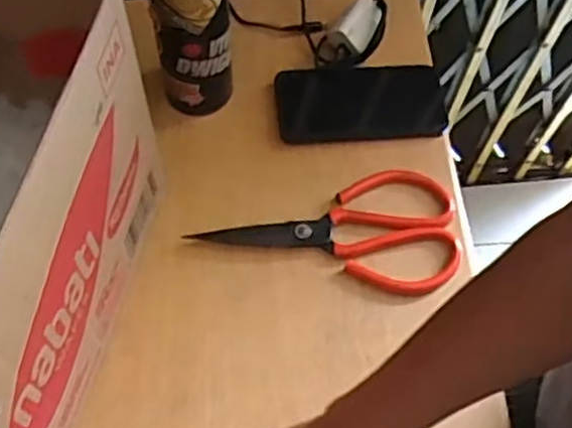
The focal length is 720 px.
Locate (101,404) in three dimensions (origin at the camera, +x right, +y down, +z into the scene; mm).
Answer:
(-142, 145, 554)

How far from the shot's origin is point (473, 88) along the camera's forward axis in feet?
4.02

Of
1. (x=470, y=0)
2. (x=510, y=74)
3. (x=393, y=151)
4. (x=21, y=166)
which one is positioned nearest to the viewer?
(x=21, y=166)

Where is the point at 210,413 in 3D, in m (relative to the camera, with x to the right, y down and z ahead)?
(-0.058, 0.152, 0.561)

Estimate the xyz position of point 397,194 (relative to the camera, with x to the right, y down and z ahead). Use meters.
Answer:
(0.097, -0.017, 0.640)

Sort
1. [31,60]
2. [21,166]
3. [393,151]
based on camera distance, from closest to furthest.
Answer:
[31,60]
[21,166]
[393,151]

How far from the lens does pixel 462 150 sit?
4.605 feet

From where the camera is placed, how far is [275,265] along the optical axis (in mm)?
610

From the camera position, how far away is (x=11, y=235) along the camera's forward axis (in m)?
0.35

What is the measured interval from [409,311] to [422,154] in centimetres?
14.8

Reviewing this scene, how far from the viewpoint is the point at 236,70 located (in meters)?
0.69

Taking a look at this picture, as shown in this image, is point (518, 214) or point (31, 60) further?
point (518, 214)

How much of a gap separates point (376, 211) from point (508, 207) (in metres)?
0.97

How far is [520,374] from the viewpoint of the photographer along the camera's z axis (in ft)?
1.41

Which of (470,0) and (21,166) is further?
(470,0)

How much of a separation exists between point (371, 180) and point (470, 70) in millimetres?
601

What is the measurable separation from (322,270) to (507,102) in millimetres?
787

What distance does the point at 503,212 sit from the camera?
1522 millimetres

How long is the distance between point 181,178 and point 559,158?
1.07 metres

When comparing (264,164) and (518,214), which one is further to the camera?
(518,214)

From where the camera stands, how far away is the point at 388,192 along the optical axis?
0.64m

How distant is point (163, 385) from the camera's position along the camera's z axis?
1.855ft

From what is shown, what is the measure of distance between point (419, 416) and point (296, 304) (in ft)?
0.55
